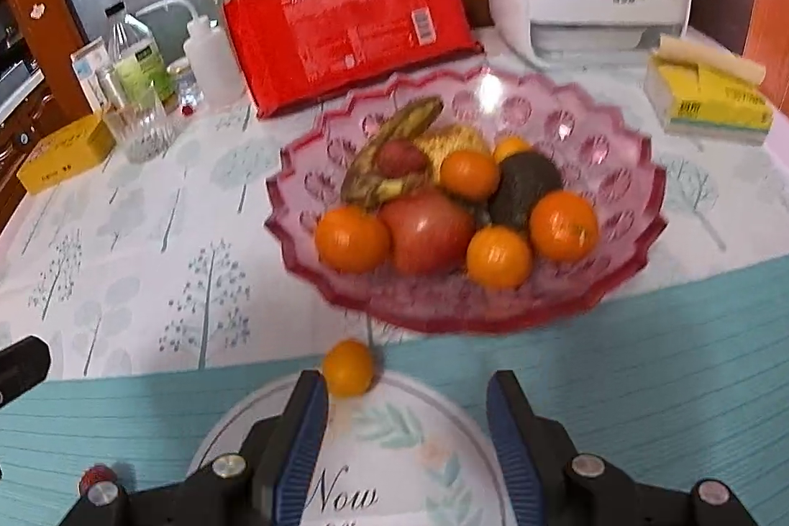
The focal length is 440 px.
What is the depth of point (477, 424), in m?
0.24
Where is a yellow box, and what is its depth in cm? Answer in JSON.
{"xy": [67, 153], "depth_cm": 49.3}
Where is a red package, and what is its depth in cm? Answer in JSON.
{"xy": [348, 38], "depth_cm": 45.3}
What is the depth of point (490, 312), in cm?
21.9
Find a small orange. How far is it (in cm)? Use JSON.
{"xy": [348, 367], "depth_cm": 24.9}
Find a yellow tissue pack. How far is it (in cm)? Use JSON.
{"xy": [711, 96], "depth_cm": 34.6}
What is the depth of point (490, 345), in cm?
27.5
